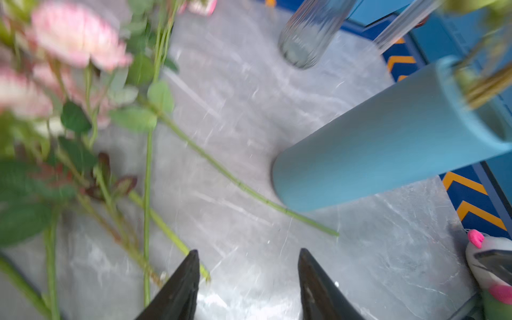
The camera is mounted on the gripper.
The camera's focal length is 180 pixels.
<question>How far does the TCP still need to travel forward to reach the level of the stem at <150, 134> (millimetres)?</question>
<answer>162 mm in the pointing direction.</answer>
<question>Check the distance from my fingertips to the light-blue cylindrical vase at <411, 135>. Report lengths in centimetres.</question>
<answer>Roughly 13.8 cm.</answer>
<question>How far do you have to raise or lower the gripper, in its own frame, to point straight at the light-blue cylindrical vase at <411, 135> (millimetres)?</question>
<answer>You'd move 43 mm up.</answer>
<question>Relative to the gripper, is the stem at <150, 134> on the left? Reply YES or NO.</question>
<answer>YES</answer>
